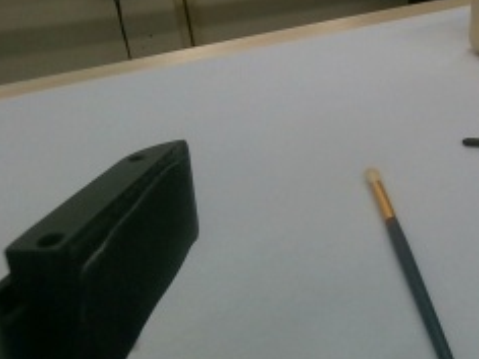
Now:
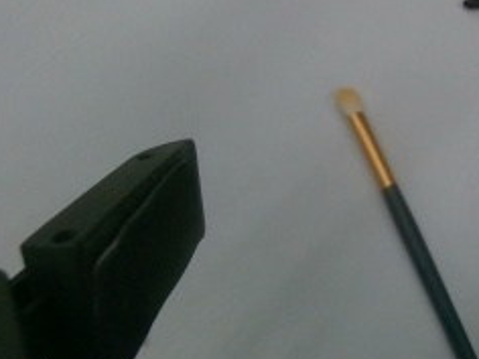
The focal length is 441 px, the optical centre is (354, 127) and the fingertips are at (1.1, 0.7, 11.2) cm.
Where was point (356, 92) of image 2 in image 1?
[378, 170]
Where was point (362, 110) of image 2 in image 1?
[380, 179]
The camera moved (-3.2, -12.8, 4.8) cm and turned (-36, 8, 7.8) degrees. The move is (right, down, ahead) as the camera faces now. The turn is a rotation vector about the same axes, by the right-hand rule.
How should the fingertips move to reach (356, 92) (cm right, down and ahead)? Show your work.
In image 1: (378, 170)
Lens distortion: small
With the camera's turn undone = (378, 170) rotated by (36, -8, -7.8) degrees = (298, -132)
Shift in y = -132 - 92 = -224 px
Pixels from centre = -132 - 127 = -259 px
Depth = (focal length * move down - pixels from centre * move ahead) / shift = (441 * (-12.8) - (-259) * 4.8) / (-224) = (-5644.8 - (-1243.2)) / (-224) = -4401.6 / (-224) = 19.7 cm
Right of the camera = (x - centre x) * depth / focal length = (356 - 354) * 19.7 / 441 = 0.1 cm
Down from the camera = (y - centre y) * depth / focal length = (92 - 127) * 19.7 / 441 = -1.6 cm
Offset = (right, down, depth) - fingertips = (0.1, -1.6, 19.7) - (1.1, 0.7, 11.2) = (-1.0, -2.3, 8.5) cm
Between the fingers? no
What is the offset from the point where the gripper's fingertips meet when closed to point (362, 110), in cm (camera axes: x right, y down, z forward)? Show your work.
In image 1: (380, 179)
Lens distortion: small
With the camera's turn undone = (380, 179) rotated by (36, -8, -7.8) degrees = (302, -120)
Shift in y = -120 - 110 = -230 px
Pixels from centre = -120 - 127 = -247 px
Depth = (focal length * move down - pixels from centre * move ahead) / shift = (441 * (-12.8) - (-247) * 4.8) / (-230) = (-5644.8 - (-1185.6)) / (-230) = -4459.2 / (-230) = 19.4 cm
Right of the camera = (x - centre x) * depth / focal length = (362 - 354) * 19.4 / 441 = 0.4 cm
Down from the camera = (y - centre y) * depth / focal length = (110 - 127) * 19.4 / 441 = -0.7 cm
Offset = (right, down, depth) - fingertips = (0.4, -0.7, 19.4) - (1.1, 0.7, 11.2) = (-0.7, -1.4, 8.2) cm
Between the fingers? no
